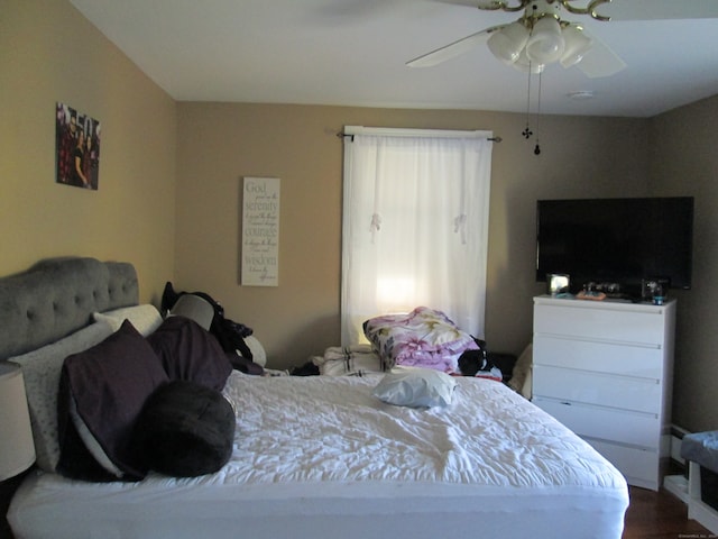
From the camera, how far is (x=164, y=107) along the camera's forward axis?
3.33m

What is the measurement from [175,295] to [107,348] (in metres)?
1.63

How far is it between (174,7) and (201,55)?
1.83ft

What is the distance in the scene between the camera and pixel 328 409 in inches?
86.0

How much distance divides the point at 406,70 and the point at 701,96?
1.94 meters

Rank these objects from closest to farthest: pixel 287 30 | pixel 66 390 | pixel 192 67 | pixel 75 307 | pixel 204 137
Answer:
pixel 66 390 < pixel 75 307 < pixel 287 30 < pixel 192 67 < pixel 204 137

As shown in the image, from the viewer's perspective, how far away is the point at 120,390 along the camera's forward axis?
5.33 ft

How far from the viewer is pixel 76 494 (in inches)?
58.7

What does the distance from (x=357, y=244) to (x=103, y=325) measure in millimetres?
1952

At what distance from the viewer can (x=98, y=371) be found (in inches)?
62.8

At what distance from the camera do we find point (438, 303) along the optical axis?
145 inches

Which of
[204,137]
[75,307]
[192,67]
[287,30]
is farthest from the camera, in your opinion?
[204,137]

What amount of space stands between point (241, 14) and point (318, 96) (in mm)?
1242

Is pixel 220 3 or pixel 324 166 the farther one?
pixel 324 166

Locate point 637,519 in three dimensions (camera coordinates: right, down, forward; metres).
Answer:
(1.48, 1.32, 2.64)

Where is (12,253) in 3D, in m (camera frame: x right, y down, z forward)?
(-1.24, -0.06, 1.78)

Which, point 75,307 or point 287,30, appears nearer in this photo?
point 75,307

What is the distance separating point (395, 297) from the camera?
367cm

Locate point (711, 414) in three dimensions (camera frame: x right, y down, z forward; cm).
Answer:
(221, 91, 312)

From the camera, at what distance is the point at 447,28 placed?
7.45 ft

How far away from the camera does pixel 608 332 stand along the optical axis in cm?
300

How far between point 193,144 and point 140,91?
0.69m

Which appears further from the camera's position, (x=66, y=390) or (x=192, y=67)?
(x=192, y=67)
